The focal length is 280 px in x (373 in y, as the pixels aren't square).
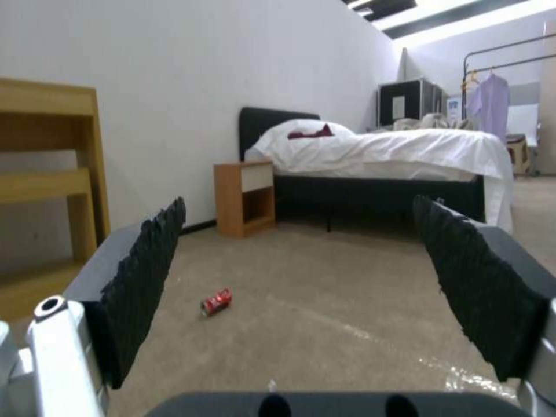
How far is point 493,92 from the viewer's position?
3657 millimetres

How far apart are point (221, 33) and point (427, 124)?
1895mm

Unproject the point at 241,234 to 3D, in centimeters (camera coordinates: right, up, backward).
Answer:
(-28.4, -13.8, -226.9)

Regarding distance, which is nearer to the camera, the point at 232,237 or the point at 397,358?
the point at 397,358

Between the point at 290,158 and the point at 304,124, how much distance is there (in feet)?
1.51

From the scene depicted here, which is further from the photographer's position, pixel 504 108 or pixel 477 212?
pixel 504 108

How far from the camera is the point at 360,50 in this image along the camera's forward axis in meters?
4.82

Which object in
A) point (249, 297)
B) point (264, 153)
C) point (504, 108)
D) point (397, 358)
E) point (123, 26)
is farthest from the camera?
point (504, 108)

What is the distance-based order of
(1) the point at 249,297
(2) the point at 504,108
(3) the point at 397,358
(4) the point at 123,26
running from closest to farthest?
(3) the point at 397,358, (1) the point at 249,297, (4) the point at 123,26, (2) the point at 504,108

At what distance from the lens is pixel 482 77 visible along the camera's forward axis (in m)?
3.96

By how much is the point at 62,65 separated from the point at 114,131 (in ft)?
1.33

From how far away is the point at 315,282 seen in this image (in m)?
1.47

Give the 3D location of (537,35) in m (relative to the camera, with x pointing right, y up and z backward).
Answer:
(4.444, 2.257, -4.822)

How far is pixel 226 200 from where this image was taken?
2.35 metres

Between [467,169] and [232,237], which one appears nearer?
[467,169]

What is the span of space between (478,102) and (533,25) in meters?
2.50

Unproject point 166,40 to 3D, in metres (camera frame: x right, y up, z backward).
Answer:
(-0.890, 1.033, -2.267)

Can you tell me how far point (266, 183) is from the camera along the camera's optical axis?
2448 millimetres

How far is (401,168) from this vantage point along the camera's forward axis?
1.87 m

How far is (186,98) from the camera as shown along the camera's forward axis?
2.43m

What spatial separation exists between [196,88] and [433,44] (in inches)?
219.49

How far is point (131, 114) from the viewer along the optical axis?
2.10m

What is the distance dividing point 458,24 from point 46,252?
7.00 metres
